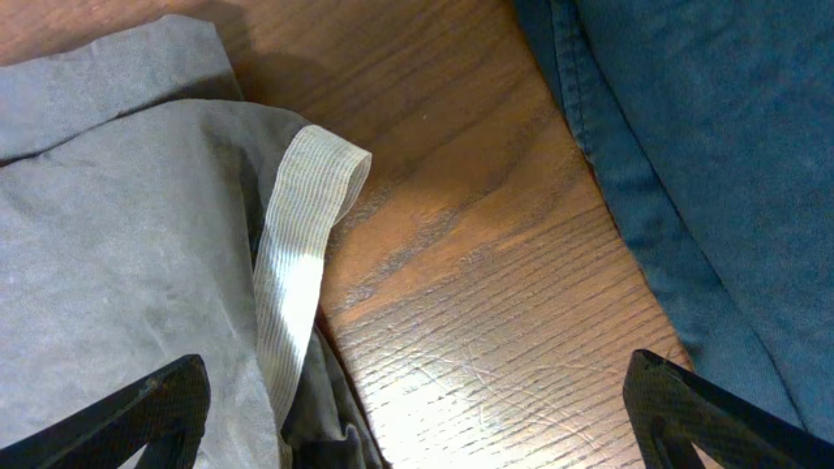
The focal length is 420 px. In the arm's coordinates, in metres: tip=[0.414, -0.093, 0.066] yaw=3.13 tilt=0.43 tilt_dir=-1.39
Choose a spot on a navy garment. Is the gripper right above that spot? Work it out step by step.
Navy garment: at (691, 82)
Where the gripper would land: (430, 317)
Error right in the picture: about 0.096 m
Error up in the picture: about 0.090 m
Picture right, in the arm's axes = (cos(yaw), sin(yaw)) = (cos(3.13), sin(3.13)) = (-1.000, 0.012)
Picture up, in the arm's axes = (-sin(yaw), cos(yaw)) = (-0.012, -1.000)
Move = error right * picture right + error up * picture up = 0.096 * (-1.000, 0.012) + 0.090 * (-0.012, -1.000) = (-0.097, -0.089) m
Goal = tip + move = (0.414, -0.093) + (-0.097, -0.089) = (0.317, -0.182) m
Length of the move = sqrt((-0.097)^2 + (-0.089)^2) = 0.132 m
Lined up (within 0.02 m)? 0.132 >= 0.02, so no
